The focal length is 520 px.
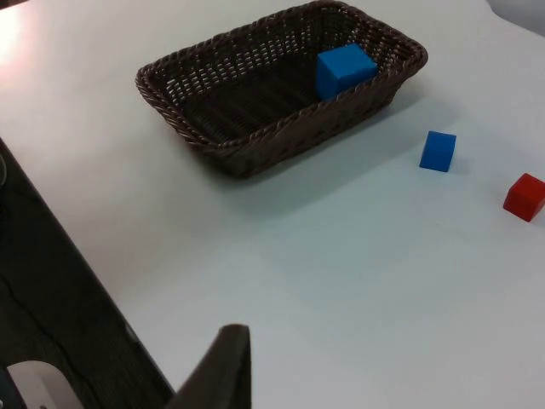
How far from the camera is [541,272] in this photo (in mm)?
463

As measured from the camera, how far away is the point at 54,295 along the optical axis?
1.375 m

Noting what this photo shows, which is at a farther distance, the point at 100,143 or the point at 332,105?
the point at 100,143

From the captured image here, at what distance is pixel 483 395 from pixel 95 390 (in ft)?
3.343

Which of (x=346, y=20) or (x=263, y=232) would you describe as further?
(x=346, y=20)

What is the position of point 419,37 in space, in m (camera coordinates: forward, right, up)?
(0.735, 0.207, 0.255)

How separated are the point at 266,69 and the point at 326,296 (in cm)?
34.2

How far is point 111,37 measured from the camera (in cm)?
75.9

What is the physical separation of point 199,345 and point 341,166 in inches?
9.87

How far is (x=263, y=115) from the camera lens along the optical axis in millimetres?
615

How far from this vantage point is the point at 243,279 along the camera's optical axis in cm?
46.6

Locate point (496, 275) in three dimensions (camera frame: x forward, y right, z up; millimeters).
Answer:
(462, 198, -50)

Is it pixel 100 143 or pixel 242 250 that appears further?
pixel 100 143

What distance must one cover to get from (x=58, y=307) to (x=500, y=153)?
1.156 m

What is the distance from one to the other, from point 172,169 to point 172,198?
1.73 inches

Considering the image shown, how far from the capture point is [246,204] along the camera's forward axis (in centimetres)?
52.8

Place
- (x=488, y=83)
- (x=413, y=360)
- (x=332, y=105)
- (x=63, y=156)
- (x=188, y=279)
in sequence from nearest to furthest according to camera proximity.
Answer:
(x=413, y=360) → (x=188, y=279) → (x=332, y=105) → (x=63, y=156) → (x=488, y=83)

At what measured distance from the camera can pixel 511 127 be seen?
0.599m

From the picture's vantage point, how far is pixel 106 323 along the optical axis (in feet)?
4.312

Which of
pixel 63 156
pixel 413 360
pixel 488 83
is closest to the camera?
pixel 413 360

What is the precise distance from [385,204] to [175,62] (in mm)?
289

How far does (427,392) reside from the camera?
0.393 metres

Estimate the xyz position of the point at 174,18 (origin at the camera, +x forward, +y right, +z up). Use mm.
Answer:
(791, -147, 304)
